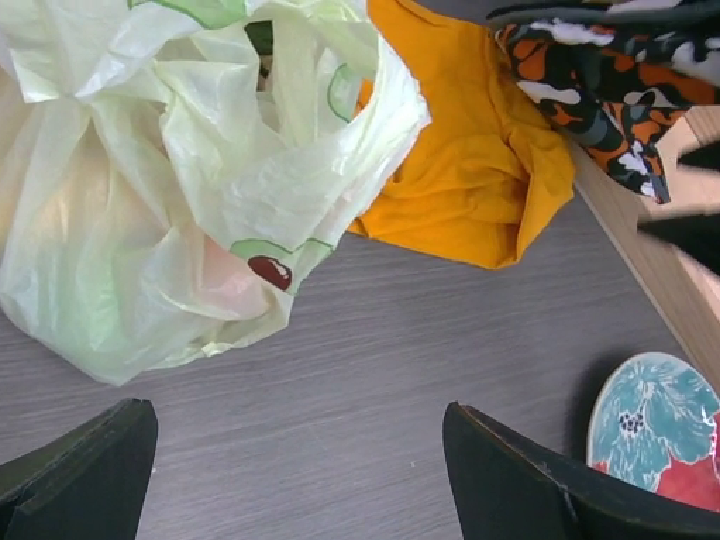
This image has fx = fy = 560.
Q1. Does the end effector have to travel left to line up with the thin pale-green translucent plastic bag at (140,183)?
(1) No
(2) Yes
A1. 2

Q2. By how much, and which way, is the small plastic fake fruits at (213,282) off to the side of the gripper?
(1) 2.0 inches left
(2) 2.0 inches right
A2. 1

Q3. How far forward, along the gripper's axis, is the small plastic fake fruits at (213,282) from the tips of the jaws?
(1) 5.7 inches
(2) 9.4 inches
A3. 1

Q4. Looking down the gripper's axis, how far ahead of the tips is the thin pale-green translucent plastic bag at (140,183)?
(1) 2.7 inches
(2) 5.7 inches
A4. 2

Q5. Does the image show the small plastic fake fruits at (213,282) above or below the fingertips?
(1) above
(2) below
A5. 1

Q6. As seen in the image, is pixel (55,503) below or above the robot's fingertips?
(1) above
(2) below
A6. 2

